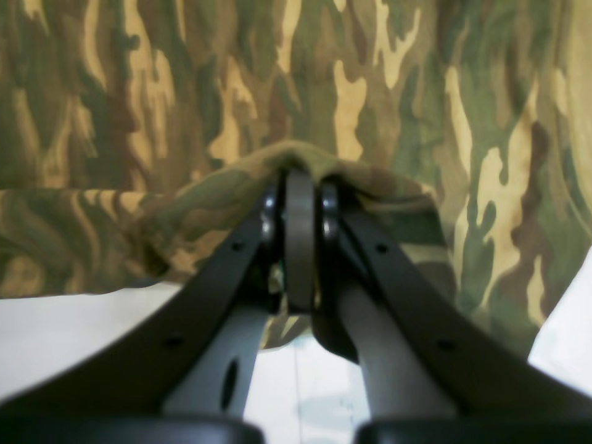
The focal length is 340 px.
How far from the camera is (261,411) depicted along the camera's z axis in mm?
255

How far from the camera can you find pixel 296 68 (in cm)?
20.9

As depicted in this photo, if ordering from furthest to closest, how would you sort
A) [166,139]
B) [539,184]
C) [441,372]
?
1. [166,139]
2. [539,184]
3. [441,372]

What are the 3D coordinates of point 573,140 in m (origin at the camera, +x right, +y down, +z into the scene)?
(0.144, -0.042, 0.168)

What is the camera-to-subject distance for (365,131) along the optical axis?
20.4cm

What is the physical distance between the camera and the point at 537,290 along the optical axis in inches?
6.74

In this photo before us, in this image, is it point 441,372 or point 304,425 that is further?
point 304,425

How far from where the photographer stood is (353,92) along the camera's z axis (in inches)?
8.04

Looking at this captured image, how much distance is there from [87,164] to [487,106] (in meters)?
0.272

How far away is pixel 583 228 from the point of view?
6.56 inches

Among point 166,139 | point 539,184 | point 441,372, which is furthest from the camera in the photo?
point 166,139

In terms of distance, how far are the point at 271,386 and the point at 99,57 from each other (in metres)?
0.264

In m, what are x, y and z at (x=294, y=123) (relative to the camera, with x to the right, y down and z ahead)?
(-0.001, -0.063, 0.216)

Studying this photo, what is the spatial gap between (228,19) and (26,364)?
339mm

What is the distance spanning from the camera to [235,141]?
22.8 cm

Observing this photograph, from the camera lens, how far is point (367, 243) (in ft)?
0.272

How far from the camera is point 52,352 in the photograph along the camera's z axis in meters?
0.300

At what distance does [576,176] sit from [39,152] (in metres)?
0.346

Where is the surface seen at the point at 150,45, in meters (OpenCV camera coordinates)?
(-0.099, -0.120, 0.233)

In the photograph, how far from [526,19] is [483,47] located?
0.91 inches

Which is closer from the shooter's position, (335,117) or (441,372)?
(441,372)

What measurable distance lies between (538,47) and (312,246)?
0.177 metres

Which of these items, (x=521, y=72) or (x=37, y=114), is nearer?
(x=521, y=72)
